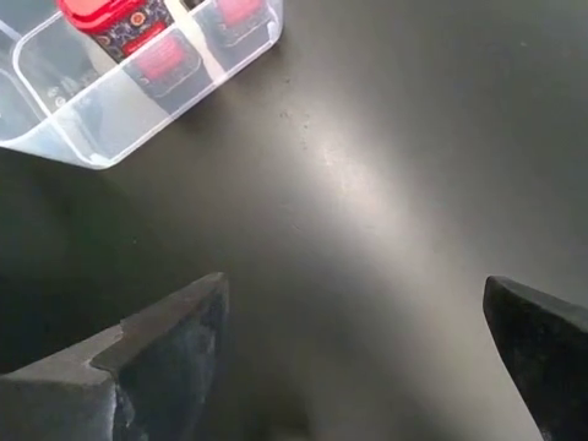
Operator: What's the distance to the spot at (310, 278) from the camera position (centimetres)? Digits only.
Robot: 25.3
Operator: Range to the spot at (348, 180) (centimetres)? Digits only.
Robot: 26.0
Operator: Report the point-to-point distance between the spot at (310, 278) and the spot at (557, 382). Give it in centimetres. Digits only.
Robot: 18.3
Operator: The spot at (557, 382) is it farther from camera than the spot at (554, 25)? Yes or no?
Robot: no
Operator: Guess how far the spot at (75, 315) is from the lens. Give it in centimetres. Digits only.
Robot: 26.4
Operator: Give the depth of the spot at (380, 246) relative to the camera. Give it in centimetres. Digits only.
Robot: 25.2
